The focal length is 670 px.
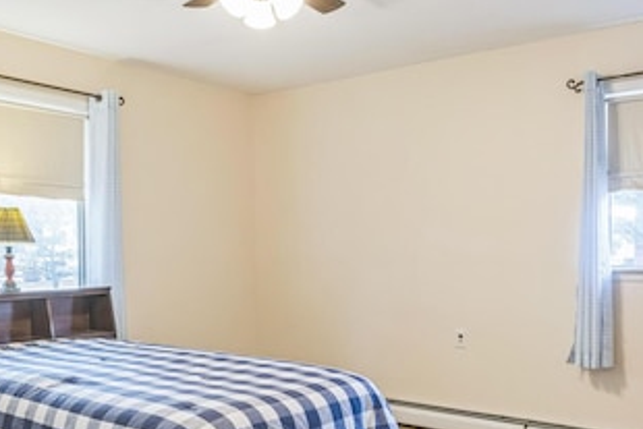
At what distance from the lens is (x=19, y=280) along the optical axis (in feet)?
13.2

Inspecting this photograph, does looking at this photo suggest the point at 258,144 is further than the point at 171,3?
Yes

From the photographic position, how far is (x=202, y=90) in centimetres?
516

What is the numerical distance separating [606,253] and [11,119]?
3494mm

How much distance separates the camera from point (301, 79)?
509cm

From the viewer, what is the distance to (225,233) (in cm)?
527

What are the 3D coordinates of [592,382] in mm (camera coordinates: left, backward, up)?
(-1592, -3814, -991)

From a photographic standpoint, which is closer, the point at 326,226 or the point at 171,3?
the point at 171,3

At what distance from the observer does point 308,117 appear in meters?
5.25

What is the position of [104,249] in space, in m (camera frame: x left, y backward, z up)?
(1.36, -4.24, -0.23)

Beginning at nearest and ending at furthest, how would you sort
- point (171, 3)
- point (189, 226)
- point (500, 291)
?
point (171, 3) → point (500, 291) → point (189, 226)

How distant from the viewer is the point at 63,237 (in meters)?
4.30

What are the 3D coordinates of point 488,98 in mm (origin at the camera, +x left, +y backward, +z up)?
(-1072, -4330, 732)

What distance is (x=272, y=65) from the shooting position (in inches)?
186

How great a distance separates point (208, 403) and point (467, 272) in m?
2.54

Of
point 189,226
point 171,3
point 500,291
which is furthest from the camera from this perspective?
point 189,226

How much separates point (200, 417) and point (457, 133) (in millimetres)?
2927

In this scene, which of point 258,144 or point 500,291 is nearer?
point 500,291

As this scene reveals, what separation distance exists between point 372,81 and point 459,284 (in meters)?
1.60

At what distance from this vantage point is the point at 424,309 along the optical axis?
180 inches

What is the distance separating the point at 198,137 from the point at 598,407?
3324mm

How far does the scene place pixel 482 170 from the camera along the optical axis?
4.33 m

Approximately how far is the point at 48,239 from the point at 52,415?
2112 mm
